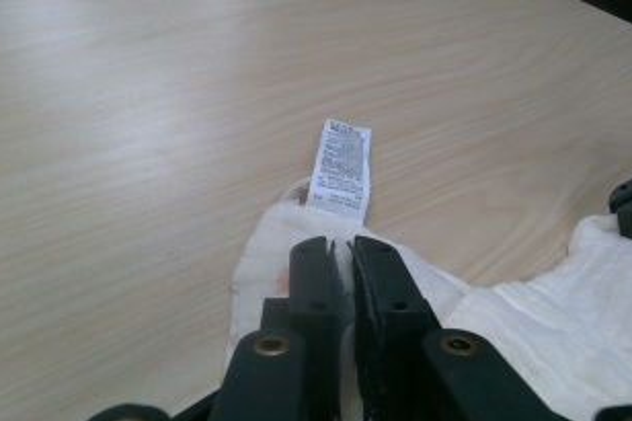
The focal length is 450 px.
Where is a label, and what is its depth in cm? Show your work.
Pixel: (341, 171)
Opposite edges: (314, 164), (369, 177)
Size in the image = sqrt((369 - 314)^2 + (177 - 164)^2) = 57 px
True size ≈ 3.1 cm
Distance = focal length * true size / size in the image = 450 * 3.1 / 57 = 24.5 cm
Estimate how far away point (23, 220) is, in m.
0.191
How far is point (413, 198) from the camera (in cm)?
24.3
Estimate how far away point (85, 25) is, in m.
0.308
